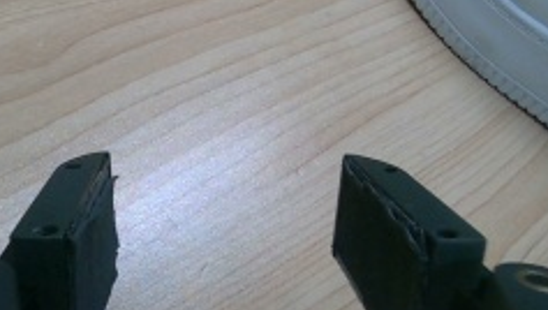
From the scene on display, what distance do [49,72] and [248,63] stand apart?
0.233ft

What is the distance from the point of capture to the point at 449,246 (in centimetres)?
7.8

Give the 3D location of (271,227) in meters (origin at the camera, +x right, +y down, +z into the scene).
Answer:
(-0.001, 0.022, 0.154)

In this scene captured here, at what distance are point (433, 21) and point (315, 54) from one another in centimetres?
7.2

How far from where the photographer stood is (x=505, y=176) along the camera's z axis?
21.3 cm

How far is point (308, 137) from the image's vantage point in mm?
180

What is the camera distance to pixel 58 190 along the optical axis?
0.085m

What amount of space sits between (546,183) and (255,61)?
0.129 meters

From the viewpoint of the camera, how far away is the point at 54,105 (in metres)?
0.144

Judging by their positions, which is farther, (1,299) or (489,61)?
(489,61)

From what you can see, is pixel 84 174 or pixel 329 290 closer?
pixel 84 174

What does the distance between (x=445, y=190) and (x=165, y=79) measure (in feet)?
0.357

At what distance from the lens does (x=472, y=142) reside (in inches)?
8.52

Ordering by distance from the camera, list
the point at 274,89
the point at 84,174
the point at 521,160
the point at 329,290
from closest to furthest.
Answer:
the point at 84,174
the point at 329,290
the point at 274,89
the point at 521,160

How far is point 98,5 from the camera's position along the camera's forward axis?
173 mm

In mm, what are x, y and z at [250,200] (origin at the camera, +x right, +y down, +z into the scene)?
(-8, 14, 156)

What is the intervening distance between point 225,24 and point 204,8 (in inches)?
0.40

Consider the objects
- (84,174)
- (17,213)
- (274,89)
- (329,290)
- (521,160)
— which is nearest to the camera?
(84,174)

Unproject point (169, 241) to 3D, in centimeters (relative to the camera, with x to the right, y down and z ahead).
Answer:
(-2.9, 2.4, 13.7)

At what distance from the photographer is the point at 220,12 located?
197 millimetres

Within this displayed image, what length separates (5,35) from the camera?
5.91 inches

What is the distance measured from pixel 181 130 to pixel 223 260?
4.5 centimetres
